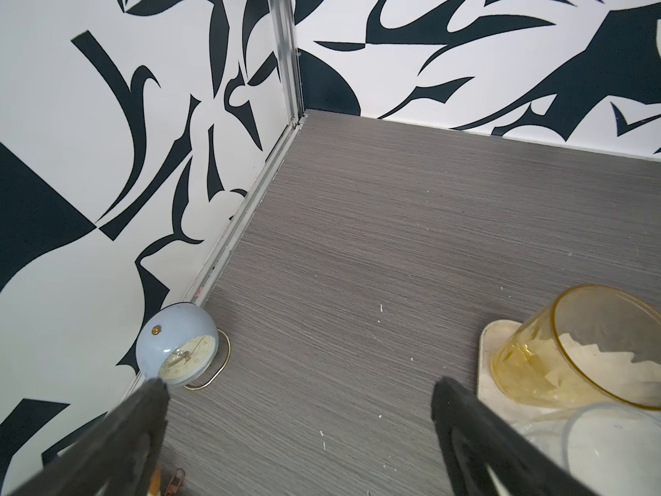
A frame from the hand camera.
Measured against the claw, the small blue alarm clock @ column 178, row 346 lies left.
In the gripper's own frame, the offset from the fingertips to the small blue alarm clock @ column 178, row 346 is 12.1 cm to the left, 14.0 cm down and 15.3 cm forward.
